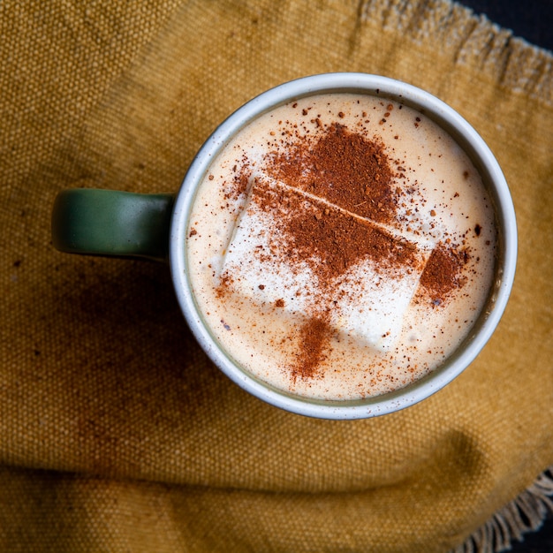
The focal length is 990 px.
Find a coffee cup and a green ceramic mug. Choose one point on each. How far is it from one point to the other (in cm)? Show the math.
Coffee cup: pixel (328, 243), depth ≈ 25.0 cm
Green ceramic mug: pixel (172, 232), depth ≈ 24.8 cm
Offset across the image ≈ 3.9 cm
Depth offset = 25.0 - 24.8 = 0.2 cm
Distance = sqrt(offset across the image^2 + depth offset^2) = sqrt(3.9^2 + 0.2^2) = 3.9 cm
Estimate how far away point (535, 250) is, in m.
0.332
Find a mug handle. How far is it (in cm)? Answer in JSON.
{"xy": [112, 223], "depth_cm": 25.0}
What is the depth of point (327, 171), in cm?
25.3
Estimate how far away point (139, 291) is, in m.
0.321
